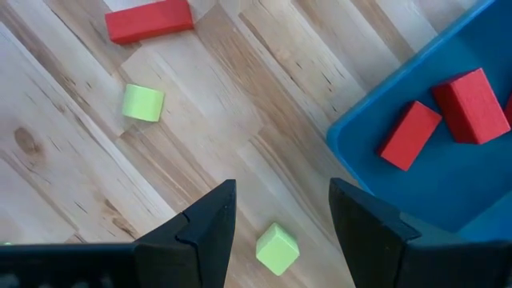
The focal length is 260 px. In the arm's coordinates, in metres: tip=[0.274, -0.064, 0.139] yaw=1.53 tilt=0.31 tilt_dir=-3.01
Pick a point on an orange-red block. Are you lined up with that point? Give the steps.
Orange-red block: at (465, 96)
Where the gripper would land: (279, 154)
Offset right in the image ≈ 0.158 m
Offset up in the image ≈ 0.055 m
Image right, in the arm's axes = (cos(yaw), sin(yaw)) = (cos(1.53), sin(1.53)) = (0.041, 0.999)
Image up, in the arm's axes = (-sin(yaw), cos(yaw)) = (-0.999, 0.041)
Move = offset right × image right + offset up × image up = 0.158 × (0.041, 0.999) + 0.055 × (-0.999, 0.041) = (-0.048, 0.160) m
New position = tip + move = (0.274, -0.064) + (-0.048, 0.160) = (0.226, 0.096) m
Distance to move = √((-0.048)² + 0.160²) = 0.167 m
Lined up (within 0.02 m)? 0.167 ≥ 0.02, so no
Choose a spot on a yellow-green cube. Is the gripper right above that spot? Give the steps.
Yellow-green cube: at (278, 252)
Where the gripper would land: (279, 154)
Offset right in the image ≈ 0.000 m
Offset up in the image ≈ -0.086 m
Image right, in the arm's axes = (cos(yaw), sin(yaw)) = (cos(1.53), sin(1.53)) = (0.041, 0.999)
Image up, in the arm's axes = (-sin(yaw), cos(yaw)) = (-0.999, 0.041)
Move = offset right × image right + offset up × image up = 0.000 × (0.041, 0.999) + (-0.086) × (-0.999, 0.041) = (0.086, -0.004) m
New position = tip + move = (0.274, -0.064) + (0.086, -0.004) = (0.360, -0.068) m
Distance to move = √(0.086² + (-0.004)²) = 0.086 m
Lined up (within 0.02 m)? 0.086 ≥ 0.02, so no
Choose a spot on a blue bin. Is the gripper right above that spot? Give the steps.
Blue bin: at (452, 190)
Where the gripper would land: (279, 154)
Offset right in the image ≈ 0.177 m
Offset up in the image ≈ -0.035 m
Image right, in the arm's axes = (cos(yaw), sin(yaw)) = (cos(1.53), sin(1.53)) = (0.041, 0.999)
Image up, in the arm's axes = (-sin(yaw), cos(yaw)) = (-0.999, 0.041)
Move = offset right × image right + offset up × image up = 0.177 × (0.041, 0.999) + (-0.035) × (-0.999, 0.041) = (0.042, 0.175) m
New position = tip + move = (0.274, -0.064) + (0.042, 0.175) = (0.316, 0.111) m
Distance to move = √(0.042² + 0.175²) = 0.180 m
Lined up (within 0.02 m)? 0.180 ≥ 0.02, so no
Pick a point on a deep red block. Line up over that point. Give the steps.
Deep red block: at (402, 146)
Where the gripper would land: (279, 154)
Offset right in the image ≈ 0.115 m
Offset up in the image ≈ 0.011 m
Image right, in the arm's axes = (cos(yaw), sin(yaw)) = (cos(1.53), sin(1.53)) = (0.041, 0.999)
Image up, in the arm's axes = (-sin(yaw), cos(yaw)) = (-0.999, 0.041)
Move = offset right × image right + offset up × image up = 0.115 × (0.041, 0.999) + 0.011 × (-0.999, 0.041) = (-0.006, 0.115) m
New position = tip + move = (0.274, -0.064) + (-0.006, 0.115) = (0.268, 0.051) m
Distance to move = √((-0.006)² + 0.115²) = 0.115 m
Already lined up (within 0.02 m)? 0.115 ≥ 0.02, so no
